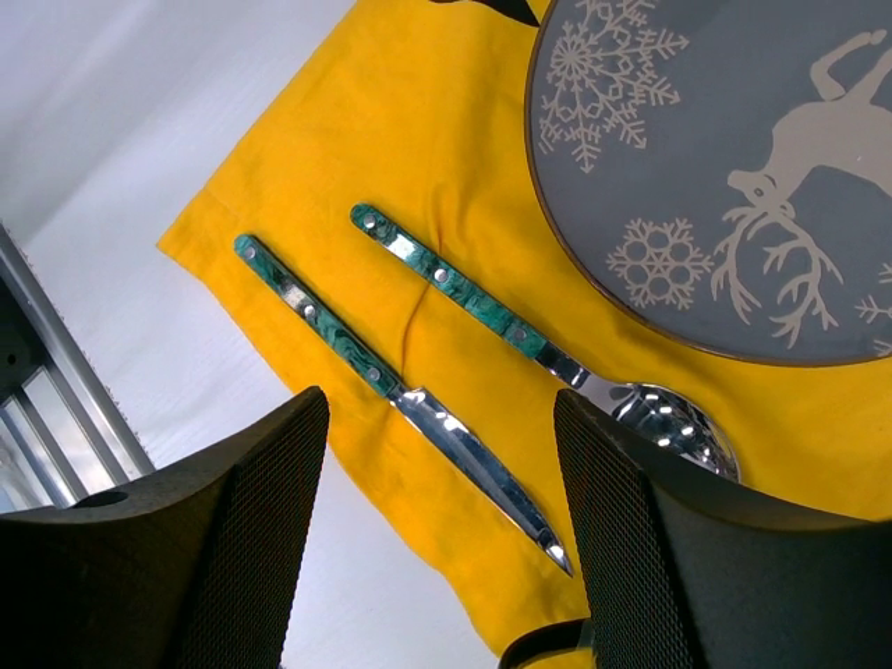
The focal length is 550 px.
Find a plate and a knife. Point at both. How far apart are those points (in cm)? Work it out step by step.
Plate: at (711, 138), depth: about 23.1 cm
Knife: at (423, 410), depth: about 26.6 cm
Gap across the image: about 17.3 cm
Depth gap = 26.6 - 23.1 = 3.5 cm
Distance = sqrt(gap across the image^2 + depth gap^2) = sqrt(17.3^2 + 3.5^2) = 17.7 cm
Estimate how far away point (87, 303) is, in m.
0.320
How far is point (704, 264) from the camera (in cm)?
22.9
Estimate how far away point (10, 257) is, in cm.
33.4
